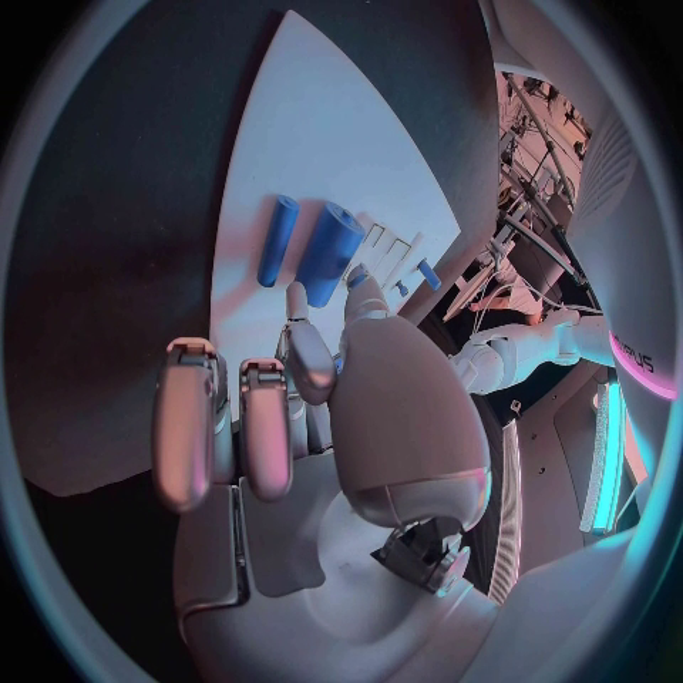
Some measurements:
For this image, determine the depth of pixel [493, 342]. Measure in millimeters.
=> 325 mm
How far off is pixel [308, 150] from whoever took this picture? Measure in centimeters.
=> 8.7 cm
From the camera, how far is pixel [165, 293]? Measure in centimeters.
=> 9.2 cm
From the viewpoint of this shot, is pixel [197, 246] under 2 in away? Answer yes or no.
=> no
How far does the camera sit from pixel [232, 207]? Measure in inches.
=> 3.4 in
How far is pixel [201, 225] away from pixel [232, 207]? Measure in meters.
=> 0.020 m
